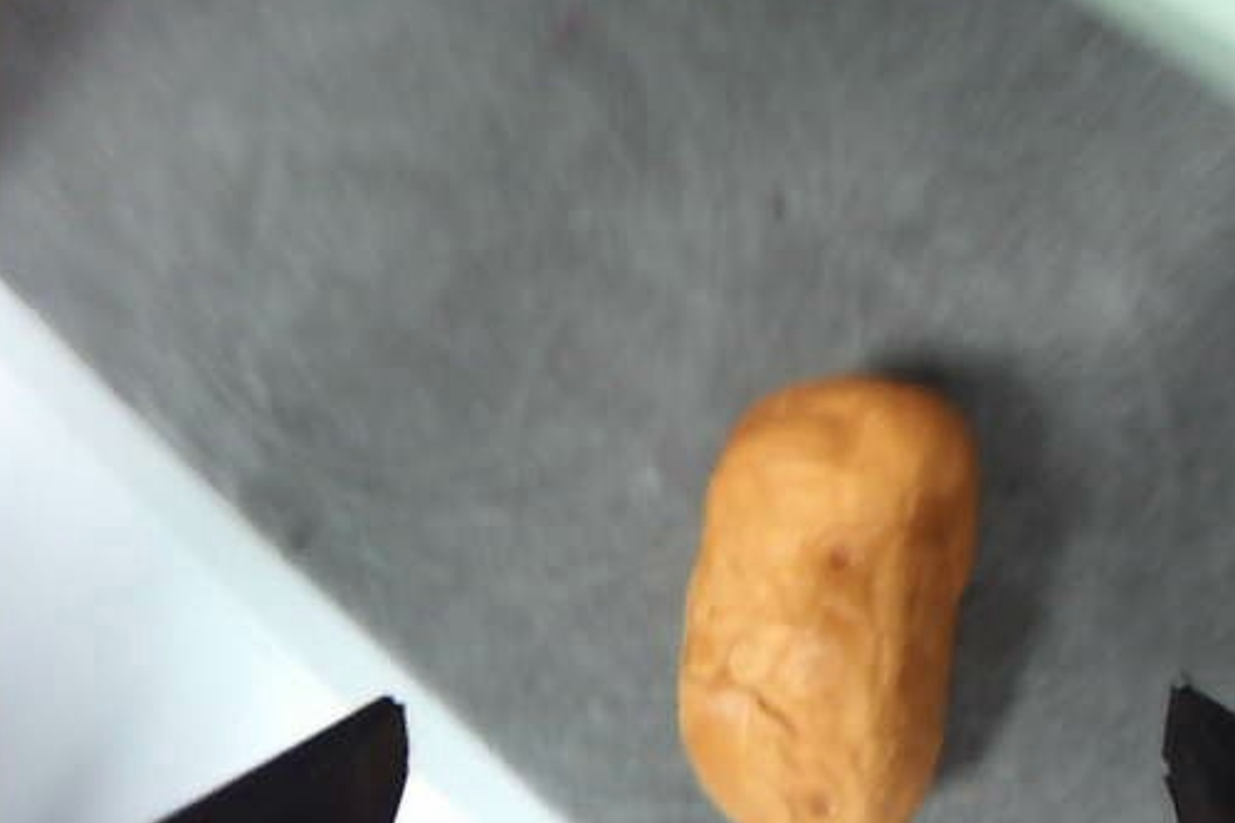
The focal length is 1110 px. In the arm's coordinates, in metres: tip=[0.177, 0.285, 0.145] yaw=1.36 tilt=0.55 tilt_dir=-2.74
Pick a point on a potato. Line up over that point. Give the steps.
Potato: pixel (833, 559)
Where the gripper would land: (935, 660)
Offset right in the picture ≈ -0.015 m
Offset up in the picture ≈ 0.018 m
Picture right, in the arm's axes = (cos(yaw), sin(yaw)) = (cos(1.36), sin(1.36)) = (0.209, 0.978)
Picture up, in the arm's axes = (-sin(yaw), cos(yaw)) = (-0.978, 0.209)
Move = offset right × picture right + offset up × picture up = -0.015 × (0.209, 0.978) + 0.018 × (-0.978, 0.209) = (-0.021, -0.011) m
New position = tip + move = (0.177, 0.285) + (-0.021, -0.011) = (0.156, 0.274) m
Length of the move = √((-0.021)² + (-0.011)²) = 0.024 m
Lined up already (within 0.02 m)? 0.024 ≥ 0.02, so no
